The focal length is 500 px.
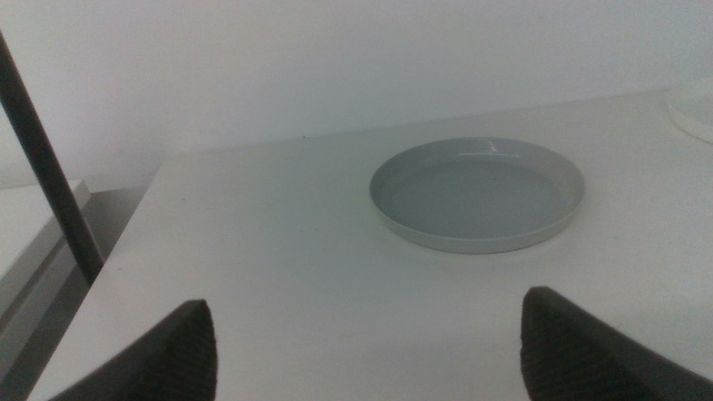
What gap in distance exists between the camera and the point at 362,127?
64.0 centimetres

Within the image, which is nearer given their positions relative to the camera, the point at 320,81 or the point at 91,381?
the point at 91,381

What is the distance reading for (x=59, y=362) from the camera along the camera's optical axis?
35.0 centimetres

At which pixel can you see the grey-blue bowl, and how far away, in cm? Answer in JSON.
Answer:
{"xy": [477, 194], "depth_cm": 47.5}

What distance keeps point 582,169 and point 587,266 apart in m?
0.16

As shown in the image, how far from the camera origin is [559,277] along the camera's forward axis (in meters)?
0.36

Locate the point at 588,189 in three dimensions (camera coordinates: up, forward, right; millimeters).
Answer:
(10, 463, 213)

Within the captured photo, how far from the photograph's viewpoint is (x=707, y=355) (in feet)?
0.95

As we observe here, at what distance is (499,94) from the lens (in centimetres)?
62.9

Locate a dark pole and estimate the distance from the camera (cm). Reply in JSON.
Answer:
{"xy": [50, 167], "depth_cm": 39.4}

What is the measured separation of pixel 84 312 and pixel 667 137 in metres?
0.58

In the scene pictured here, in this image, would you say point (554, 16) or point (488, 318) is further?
point (554, 16)

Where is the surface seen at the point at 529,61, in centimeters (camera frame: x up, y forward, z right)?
(16.8, 61.1, 20.9)

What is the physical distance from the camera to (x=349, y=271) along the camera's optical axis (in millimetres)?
401

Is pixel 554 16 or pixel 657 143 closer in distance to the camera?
pixel 657 143

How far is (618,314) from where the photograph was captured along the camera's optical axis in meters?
0.33

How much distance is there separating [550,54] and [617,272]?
338 mm

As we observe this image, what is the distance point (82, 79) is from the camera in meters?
0.59

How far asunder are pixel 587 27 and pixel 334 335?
48.3 centimetres
